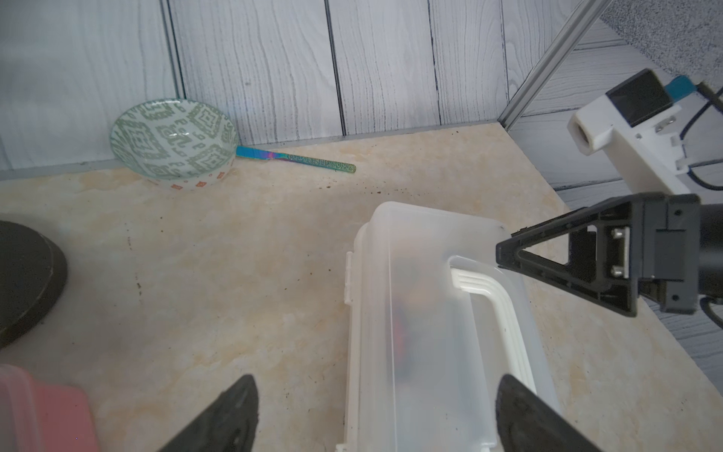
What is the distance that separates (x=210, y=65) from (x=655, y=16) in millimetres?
681

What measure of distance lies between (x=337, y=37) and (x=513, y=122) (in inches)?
17.96

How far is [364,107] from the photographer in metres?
0.43

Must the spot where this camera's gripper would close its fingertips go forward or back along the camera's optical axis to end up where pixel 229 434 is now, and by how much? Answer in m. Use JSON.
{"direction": "back", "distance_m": 0.021}

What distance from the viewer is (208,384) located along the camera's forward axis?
22.8 cm

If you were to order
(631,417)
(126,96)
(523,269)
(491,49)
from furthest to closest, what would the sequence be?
(491,49)
(631,417)
(126,96)
(523,269)

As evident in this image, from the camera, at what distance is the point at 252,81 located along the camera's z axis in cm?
32.7

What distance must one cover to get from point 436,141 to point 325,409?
45.2cm

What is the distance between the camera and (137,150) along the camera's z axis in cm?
27.6

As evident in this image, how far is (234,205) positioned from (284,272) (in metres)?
0.10

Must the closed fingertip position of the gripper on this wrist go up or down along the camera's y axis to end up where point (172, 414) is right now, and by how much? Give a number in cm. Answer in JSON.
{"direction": "down", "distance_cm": 9.0}

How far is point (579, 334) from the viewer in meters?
0.38

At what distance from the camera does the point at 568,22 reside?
0.47m

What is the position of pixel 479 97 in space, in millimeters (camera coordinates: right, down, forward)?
(234, -274, 530)

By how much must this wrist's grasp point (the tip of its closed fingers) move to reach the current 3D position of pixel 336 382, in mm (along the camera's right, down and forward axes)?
(-32, 88, 162)

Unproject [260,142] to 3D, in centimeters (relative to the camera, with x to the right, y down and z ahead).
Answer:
(-16.4, -13.4, 38.3)

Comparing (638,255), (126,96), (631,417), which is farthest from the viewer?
(631,417)

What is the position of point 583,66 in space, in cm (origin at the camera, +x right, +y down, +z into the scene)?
(41.9, -31.4, 49.4)

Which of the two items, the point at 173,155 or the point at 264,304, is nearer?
the point at 264,304

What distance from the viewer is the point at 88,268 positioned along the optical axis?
0.799ft

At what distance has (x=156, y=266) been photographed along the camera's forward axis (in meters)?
0.26

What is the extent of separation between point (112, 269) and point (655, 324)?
77.4 centimetres

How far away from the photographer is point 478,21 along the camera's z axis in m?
0.41

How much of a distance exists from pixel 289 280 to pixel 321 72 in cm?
27.5

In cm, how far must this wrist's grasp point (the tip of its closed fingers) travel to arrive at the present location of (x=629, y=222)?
15.4

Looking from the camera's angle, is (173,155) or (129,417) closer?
(129,417)

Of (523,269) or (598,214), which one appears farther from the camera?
(523,269)
